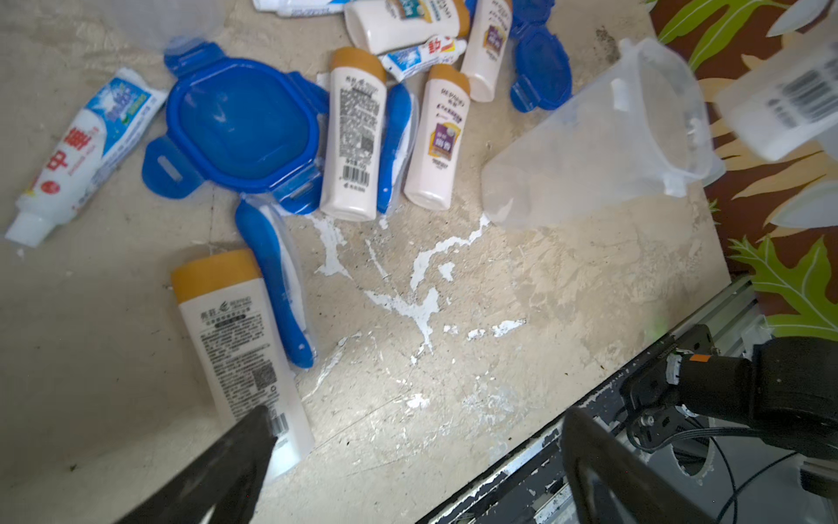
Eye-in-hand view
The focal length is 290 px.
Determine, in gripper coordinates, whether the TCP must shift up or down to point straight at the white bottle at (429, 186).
Up.

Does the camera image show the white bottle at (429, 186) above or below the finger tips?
Above.

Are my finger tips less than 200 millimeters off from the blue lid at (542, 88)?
No.

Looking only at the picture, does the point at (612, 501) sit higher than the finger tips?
No.

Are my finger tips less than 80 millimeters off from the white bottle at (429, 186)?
No.

